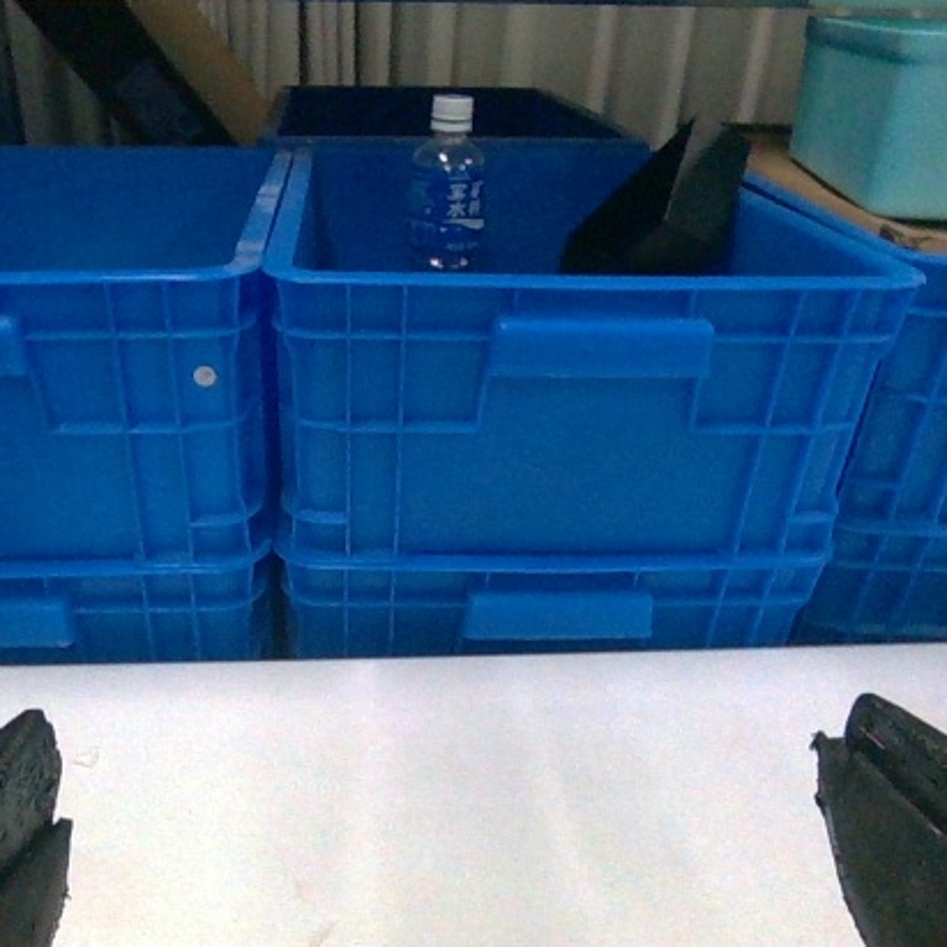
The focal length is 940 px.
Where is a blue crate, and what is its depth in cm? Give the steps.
Pixel: (503, 408)
Edge pixels: (280, 352), (886, 348)
Size in pixels = √((886 − 280)² + (352 − 348)²) = 606 px
Physical size ≈ 29.7 cm
Depth = focal length × physical size ÷ size in pixels = 940 × 29.7 ÷ 606 = 46.1 cm
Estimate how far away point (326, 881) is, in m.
0.390
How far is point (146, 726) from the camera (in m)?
0.466
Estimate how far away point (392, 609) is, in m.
0.522
